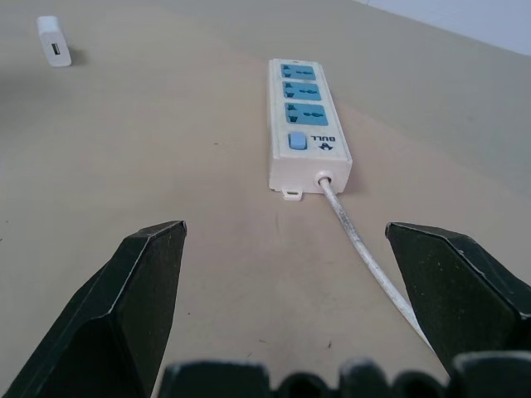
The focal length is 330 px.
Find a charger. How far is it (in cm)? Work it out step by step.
Location: (55, 41)
Edge pixels: (42, 45), (64, 37)
Size in the image = √((64 − 42)² + (45 − 37)²) = 23 px
Physical size ≈ 2.4 cm
Depth = focal length × physical size ÷ size in the image = 330 × 2.4 ÷ 23 = 34.4 cm
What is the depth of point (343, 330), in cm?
18.1
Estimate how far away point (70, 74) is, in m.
0.35
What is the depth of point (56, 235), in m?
0.21
